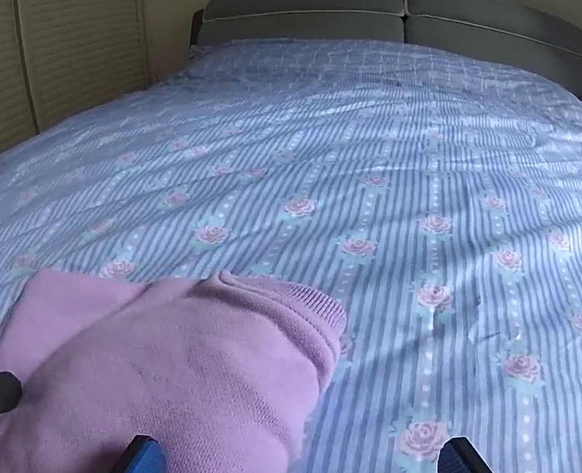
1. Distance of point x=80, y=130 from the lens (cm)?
68.1 centimetres
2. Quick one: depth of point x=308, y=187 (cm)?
32.2 centimetres
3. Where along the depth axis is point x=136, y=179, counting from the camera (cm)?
37.8 centimetres
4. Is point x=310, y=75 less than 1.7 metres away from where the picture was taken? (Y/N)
Y
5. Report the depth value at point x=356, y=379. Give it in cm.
17.1 centimetres
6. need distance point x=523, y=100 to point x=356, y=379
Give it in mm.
1106 millimetres
